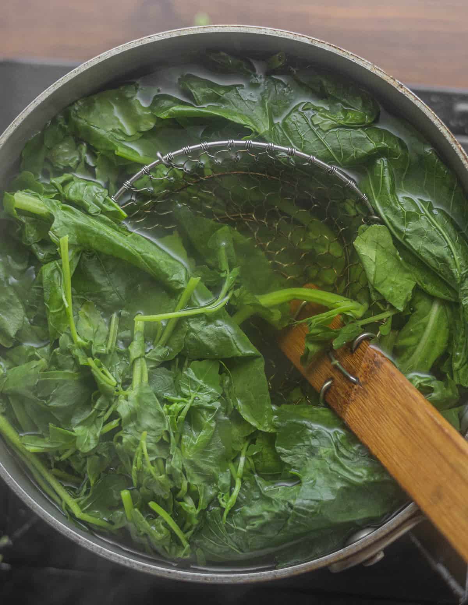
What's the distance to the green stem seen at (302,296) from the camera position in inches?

13.0 inches

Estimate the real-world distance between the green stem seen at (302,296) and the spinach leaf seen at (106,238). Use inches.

3.2 inches

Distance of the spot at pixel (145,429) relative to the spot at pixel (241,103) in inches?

5.3 inches

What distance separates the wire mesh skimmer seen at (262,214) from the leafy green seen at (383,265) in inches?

2.3 inches

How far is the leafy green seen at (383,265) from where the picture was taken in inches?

12.5 inches

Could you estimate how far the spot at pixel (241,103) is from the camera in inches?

13.1 inches

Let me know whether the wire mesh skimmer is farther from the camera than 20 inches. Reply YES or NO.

NO

